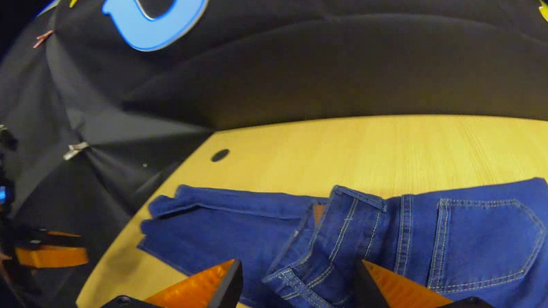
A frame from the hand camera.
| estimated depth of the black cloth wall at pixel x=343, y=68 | 0.349 meters |
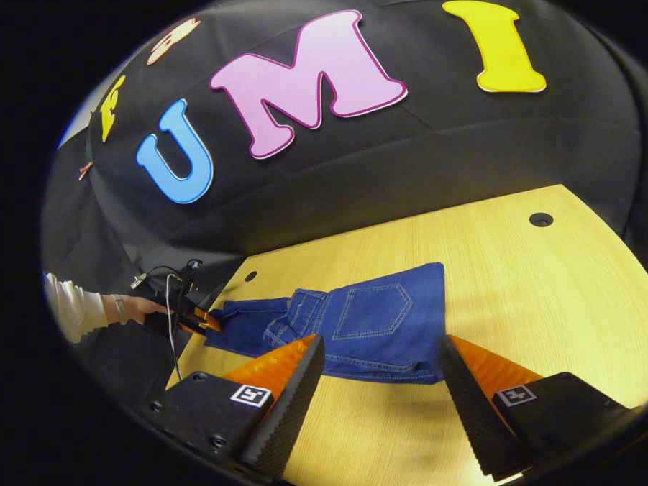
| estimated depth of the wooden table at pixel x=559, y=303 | 0.178 meters |
